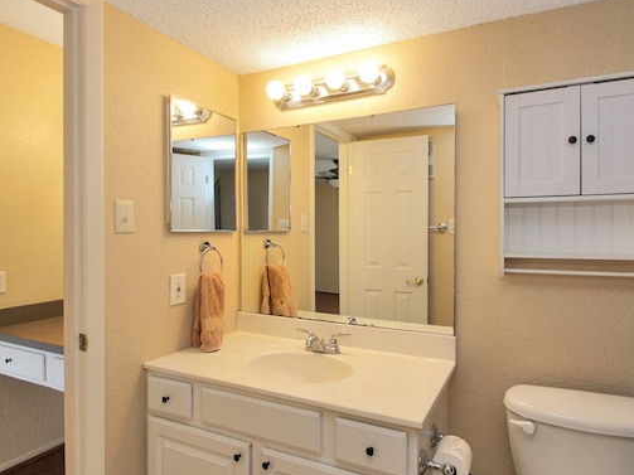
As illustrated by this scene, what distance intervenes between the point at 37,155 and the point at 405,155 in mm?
2023

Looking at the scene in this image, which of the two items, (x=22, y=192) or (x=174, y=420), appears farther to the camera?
(x=22, y=192)

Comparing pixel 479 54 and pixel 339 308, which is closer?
pixel 479 54

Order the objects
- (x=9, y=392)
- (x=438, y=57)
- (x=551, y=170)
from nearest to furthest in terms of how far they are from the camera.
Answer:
(x=551, y=170) → (x=438, y=57) → (x=9, y=392)

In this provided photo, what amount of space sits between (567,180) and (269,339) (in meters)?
1.43

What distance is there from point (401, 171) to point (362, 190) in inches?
7.7

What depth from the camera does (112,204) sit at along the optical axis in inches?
59.2

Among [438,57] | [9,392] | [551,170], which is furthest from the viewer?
[9,392]

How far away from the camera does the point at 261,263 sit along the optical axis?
6.73ft

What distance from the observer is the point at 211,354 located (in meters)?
1.71

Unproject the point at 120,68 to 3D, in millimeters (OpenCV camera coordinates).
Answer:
(-733, -633, 1537)

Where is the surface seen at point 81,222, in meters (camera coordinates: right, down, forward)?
(-0.81, -0.05, 1.43)

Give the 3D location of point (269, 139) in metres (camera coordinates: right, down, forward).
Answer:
(-0.24, -0.50, 2.01)

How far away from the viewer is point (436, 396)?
124cm

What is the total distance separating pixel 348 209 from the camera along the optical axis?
1812 mm

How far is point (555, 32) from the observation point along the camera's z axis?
142 cm

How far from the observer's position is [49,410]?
2398 mm

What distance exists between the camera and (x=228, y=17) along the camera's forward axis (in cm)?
156

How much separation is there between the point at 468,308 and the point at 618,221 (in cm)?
62

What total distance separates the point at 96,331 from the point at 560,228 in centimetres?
174

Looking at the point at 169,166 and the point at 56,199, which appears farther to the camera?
the point at 56,199

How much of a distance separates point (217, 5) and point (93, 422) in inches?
62.1

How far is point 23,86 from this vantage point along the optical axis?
2.20 metres
